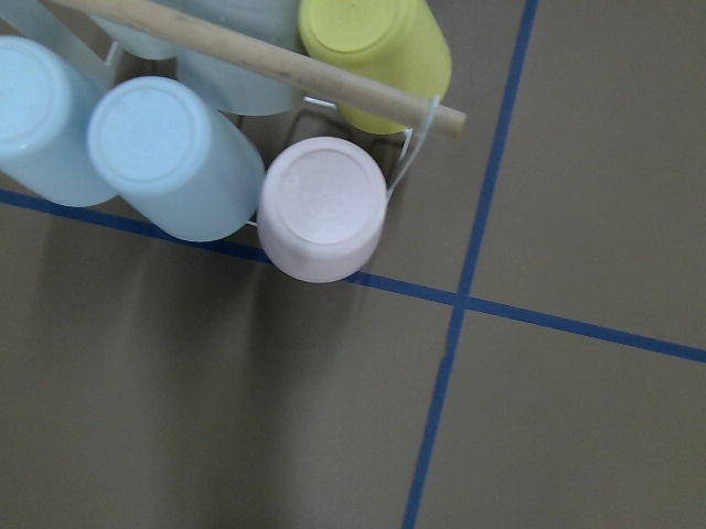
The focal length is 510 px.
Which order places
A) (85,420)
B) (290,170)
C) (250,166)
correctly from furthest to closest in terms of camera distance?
(85,420) > (250,166) > (290,170)

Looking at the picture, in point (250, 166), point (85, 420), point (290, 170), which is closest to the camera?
point (290, 170)

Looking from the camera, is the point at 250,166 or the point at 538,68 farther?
the point at 538,68

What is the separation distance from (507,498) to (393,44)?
13.23 inches

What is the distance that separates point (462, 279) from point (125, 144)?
0.256 m

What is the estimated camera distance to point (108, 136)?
23.0 centimetres

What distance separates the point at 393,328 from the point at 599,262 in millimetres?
169

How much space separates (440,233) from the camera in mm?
391

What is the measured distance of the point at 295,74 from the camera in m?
0.216

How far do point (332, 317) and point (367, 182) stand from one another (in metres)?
0.174

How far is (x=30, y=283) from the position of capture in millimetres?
377

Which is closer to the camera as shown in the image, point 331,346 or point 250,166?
point 250,166

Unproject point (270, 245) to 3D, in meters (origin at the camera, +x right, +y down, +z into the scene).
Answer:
(-0.041, -0.009, 0.248)

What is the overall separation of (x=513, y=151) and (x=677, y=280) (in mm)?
165

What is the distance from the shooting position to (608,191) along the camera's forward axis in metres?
0.399

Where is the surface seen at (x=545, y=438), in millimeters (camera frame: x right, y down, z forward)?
(147, 135, 391)

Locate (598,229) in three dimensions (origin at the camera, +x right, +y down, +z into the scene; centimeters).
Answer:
(19.0, -2.6, 39.8)

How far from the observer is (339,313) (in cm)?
38.7

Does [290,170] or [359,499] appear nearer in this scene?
[290,170]

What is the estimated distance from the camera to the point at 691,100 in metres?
0.404

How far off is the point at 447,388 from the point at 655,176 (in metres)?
0.234

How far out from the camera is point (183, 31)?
0.214 metres

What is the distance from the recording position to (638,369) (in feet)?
1.299
